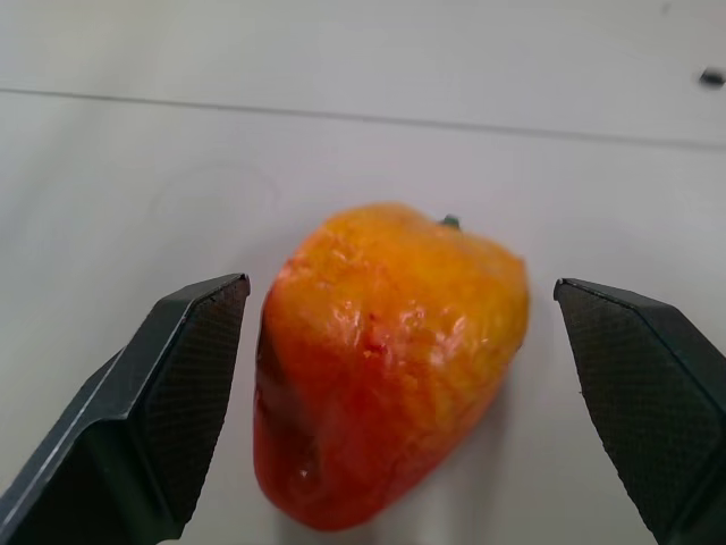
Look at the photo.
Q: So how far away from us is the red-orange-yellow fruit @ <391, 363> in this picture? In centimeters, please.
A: About 7.7 cm
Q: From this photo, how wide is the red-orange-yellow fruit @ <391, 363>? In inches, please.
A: About 1.8 in
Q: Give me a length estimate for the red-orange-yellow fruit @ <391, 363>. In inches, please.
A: About 2.7 in
